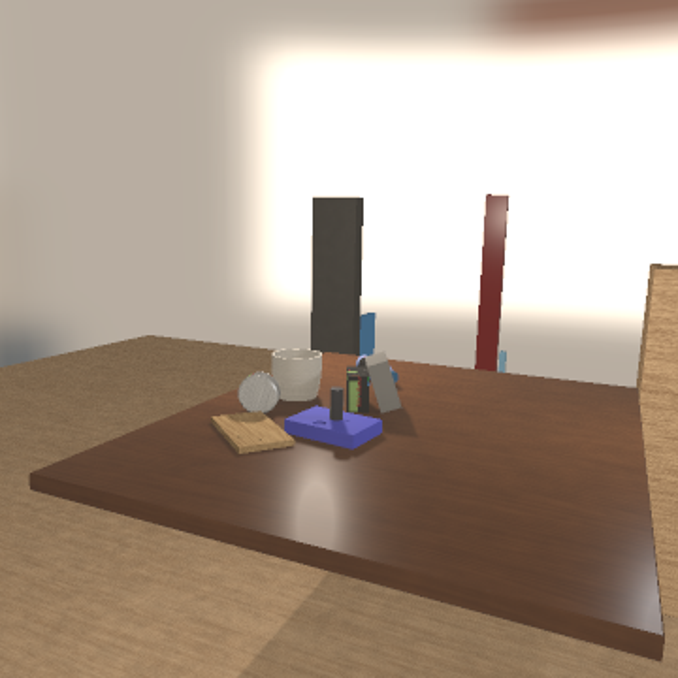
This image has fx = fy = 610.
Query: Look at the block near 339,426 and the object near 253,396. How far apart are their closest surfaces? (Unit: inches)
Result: 3.1
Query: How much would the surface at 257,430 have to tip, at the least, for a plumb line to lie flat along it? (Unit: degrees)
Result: 89
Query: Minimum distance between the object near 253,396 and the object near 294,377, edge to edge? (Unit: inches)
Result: 2.6
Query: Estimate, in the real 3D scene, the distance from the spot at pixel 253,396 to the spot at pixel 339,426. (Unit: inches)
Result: 9.2
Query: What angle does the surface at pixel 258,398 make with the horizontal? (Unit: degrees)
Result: 90
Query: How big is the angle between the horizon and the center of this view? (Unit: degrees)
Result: 11
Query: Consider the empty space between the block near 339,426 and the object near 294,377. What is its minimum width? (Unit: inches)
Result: 4.7
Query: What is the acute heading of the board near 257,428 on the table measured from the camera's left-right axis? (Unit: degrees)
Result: 64
